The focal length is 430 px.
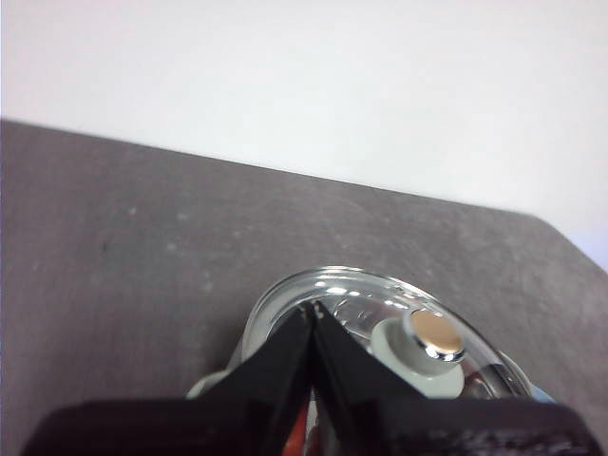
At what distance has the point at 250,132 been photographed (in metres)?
0.799

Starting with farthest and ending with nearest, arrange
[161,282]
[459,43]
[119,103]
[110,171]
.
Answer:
[459,43] → [119,103] → [110,171] → [161,282]

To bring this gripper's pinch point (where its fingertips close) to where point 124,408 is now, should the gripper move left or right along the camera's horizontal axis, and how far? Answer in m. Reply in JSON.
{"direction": "left", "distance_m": 0.025}

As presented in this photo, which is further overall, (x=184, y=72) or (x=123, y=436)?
(x=184, y=72)

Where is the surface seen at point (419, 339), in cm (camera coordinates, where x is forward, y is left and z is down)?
(27.9, -7.0, 7.2)

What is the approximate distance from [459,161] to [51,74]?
813 mm

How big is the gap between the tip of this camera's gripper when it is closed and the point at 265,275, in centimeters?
46.7

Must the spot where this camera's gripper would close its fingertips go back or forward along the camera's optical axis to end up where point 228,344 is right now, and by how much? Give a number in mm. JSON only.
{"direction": "forward", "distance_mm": 344}

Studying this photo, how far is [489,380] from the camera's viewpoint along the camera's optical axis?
378 mm

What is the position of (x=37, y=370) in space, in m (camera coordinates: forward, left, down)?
(0.372, 0.235, 0.122)

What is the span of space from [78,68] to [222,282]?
0.408m

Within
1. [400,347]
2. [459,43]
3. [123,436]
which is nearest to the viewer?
[123,436]

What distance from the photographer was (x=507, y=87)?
90.4 centimetres

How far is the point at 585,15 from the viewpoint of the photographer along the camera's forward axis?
850 millimetres

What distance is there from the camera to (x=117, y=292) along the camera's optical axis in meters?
0.471

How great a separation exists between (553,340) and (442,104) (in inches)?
19.19

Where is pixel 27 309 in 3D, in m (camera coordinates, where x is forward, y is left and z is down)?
(0.416, 0.273, 0.077)

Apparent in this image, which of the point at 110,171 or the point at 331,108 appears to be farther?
the point at 331,108

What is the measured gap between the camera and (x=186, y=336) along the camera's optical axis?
456mm

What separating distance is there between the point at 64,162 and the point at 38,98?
0.126m

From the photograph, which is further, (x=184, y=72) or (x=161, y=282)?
(x=184, y=72)

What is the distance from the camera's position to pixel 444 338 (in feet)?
0.935

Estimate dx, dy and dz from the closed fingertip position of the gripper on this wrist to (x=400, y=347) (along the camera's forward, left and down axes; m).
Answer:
(0.165, -0.058, 0.049)

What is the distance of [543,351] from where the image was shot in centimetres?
67.3

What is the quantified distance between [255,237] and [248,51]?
312mm

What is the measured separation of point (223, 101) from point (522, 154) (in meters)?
0.716

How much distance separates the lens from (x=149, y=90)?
70.3 cm
